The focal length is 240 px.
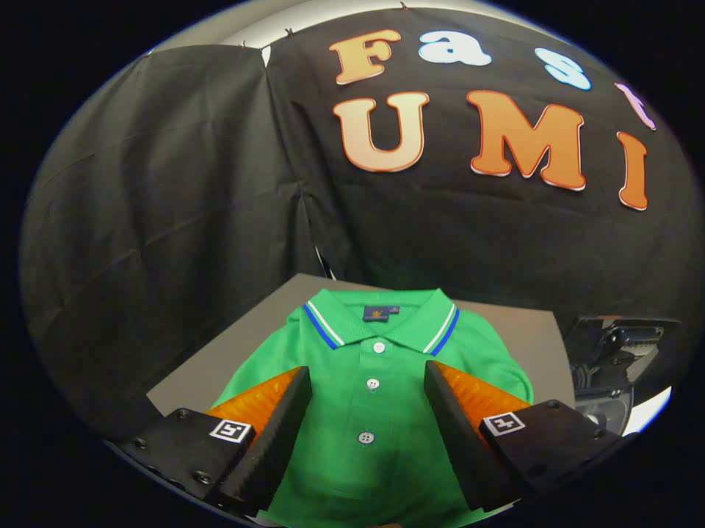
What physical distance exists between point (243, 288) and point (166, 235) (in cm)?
39.8

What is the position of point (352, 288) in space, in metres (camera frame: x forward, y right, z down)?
(0.372, -0.001, 0.044)

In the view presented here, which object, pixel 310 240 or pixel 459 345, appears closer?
pixel 459 345

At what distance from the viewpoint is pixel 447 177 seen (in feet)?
2.324

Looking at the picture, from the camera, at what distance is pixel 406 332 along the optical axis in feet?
0.667

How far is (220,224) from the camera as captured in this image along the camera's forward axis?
0.764 meters

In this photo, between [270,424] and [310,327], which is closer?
[270,424]

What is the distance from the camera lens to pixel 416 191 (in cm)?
79.5

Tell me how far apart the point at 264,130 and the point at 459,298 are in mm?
1139

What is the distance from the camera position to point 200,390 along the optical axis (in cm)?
17.8

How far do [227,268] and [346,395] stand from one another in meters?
0.820

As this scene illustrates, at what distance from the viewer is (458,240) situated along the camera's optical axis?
798 mm

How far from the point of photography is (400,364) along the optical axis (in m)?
0.170

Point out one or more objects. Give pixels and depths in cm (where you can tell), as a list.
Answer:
- grey table [234,345]: 24.8 cm
- washing machine [612,359]
- green polo shirt [370,411]: 12.8 cm

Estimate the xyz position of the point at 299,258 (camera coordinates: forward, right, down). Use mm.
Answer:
(1098, -247, -30)

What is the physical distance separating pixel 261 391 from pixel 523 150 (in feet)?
2.795

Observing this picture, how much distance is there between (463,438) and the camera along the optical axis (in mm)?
59

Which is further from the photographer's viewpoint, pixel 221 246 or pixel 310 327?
pixel 221 246
